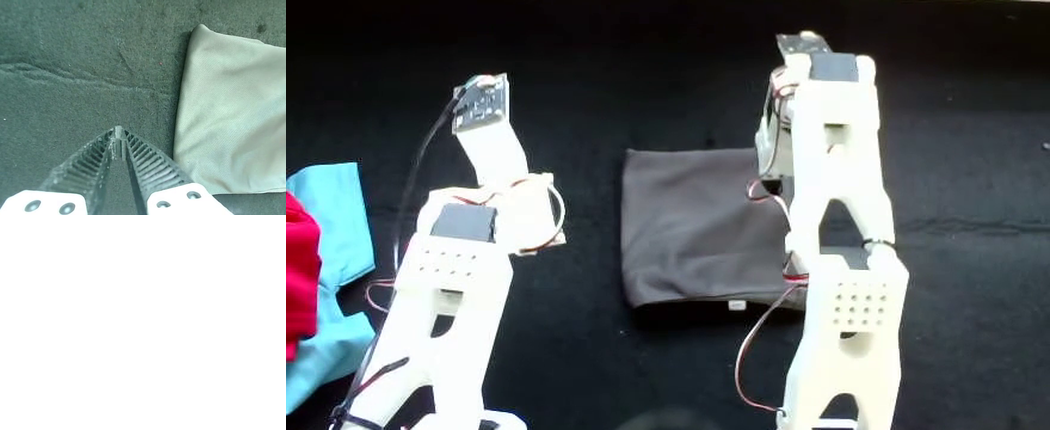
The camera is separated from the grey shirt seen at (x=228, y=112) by twenty centimetres.
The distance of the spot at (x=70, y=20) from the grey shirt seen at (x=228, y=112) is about seventeen centimetres.
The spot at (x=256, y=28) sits twenty-one centimetres from the camera.
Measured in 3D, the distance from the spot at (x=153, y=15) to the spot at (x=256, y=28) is eleven centimetres.
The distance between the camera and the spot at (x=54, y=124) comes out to eighteen centimetres.
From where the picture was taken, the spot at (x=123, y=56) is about nineteen centimetres away.
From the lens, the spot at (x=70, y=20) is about eighteen centimetres away.
